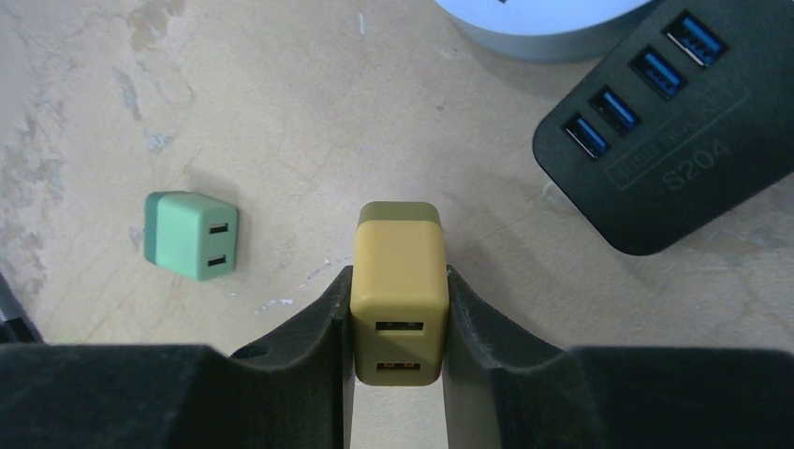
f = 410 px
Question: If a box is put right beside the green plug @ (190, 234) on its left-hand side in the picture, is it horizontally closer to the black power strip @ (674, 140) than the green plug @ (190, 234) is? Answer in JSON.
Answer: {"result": "no"}

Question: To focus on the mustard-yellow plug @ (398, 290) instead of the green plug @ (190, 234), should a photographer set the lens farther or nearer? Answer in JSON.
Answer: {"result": "nearer"}

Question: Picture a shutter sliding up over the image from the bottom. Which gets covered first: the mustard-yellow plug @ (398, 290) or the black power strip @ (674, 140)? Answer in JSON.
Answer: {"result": "the mustard-yellow plug"}

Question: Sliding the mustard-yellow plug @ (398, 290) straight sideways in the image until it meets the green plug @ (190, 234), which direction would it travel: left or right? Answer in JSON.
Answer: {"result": "left"}

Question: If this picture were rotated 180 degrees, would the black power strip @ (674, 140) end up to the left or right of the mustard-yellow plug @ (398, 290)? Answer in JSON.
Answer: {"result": "left"}

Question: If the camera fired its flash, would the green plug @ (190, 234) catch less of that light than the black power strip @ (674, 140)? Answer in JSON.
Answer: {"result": "yes"}

